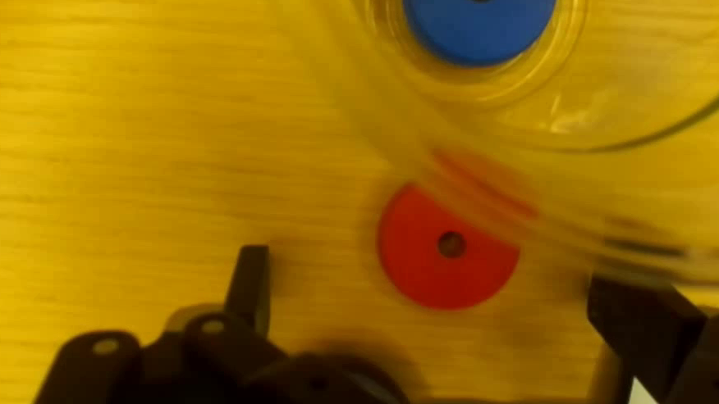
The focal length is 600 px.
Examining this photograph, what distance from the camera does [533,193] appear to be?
6.44 inches

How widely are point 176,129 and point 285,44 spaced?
3.6cm

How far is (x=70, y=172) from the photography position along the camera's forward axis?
15.3 centimetres

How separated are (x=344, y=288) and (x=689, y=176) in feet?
0.319

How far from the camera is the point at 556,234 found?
0.165 meters

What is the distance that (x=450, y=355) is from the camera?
0.549ft

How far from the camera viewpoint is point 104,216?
0.509ft

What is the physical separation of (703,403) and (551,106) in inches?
3.44

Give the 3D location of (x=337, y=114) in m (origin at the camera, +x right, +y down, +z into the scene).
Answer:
(-0.006, -0.023, 0.155)

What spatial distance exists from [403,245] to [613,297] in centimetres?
5.2

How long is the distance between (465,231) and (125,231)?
0.293 ft

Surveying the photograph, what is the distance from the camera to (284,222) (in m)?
0.159

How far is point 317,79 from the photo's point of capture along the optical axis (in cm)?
15.4

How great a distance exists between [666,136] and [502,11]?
0.060 metres

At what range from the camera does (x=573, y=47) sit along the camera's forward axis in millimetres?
158

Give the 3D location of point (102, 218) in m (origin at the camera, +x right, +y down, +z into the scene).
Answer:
(-0.068, 0.004, 0.155)

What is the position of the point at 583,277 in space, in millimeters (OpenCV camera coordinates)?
(60, 20, 166)

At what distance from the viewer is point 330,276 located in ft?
0.531
